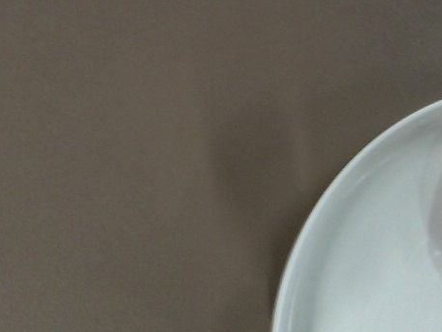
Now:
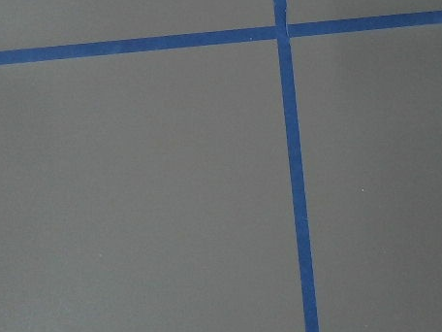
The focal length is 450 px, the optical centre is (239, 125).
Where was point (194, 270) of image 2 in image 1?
out of view
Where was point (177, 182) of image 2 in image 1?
out of view
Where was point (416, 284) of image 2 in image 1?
out of view
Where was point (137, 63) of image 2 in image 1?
out of view
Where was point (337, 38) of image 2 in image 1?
out of view
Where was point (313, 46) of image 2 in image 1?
out of view
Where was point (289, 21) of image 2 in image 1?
out of view
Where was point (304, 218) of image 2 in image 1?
out of view
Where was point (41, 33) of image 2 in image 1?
out of view
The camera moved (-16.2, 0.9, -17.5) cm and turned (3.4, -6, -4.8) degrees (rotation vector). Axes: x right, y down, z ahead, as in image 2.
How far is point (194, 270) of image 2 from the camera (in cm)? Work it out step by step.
Match in image 1: out of view, so can't triangulate
Depth by eye ~ 34.0 cm
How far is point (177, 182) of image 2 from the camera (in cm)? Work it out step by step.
Match in image 1: out of view, so can't triangulate
Depth by eye ~ 34.0 cm
